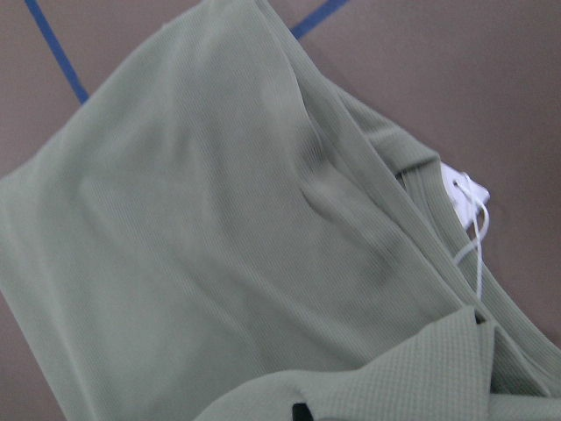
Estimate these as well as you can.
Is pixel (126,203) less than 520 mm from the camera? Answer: Yes
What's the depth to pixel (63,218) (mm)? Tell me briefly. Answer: Relative to the camera, pixel (63,218) sits at a depth of 328 mm.
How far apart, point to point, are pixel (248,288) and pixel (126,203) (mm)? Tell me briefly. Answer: Pixel (248,288) and pixel (126,203) sit about 117 mm from each other.
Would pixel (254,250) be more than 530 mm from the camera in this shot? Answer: No
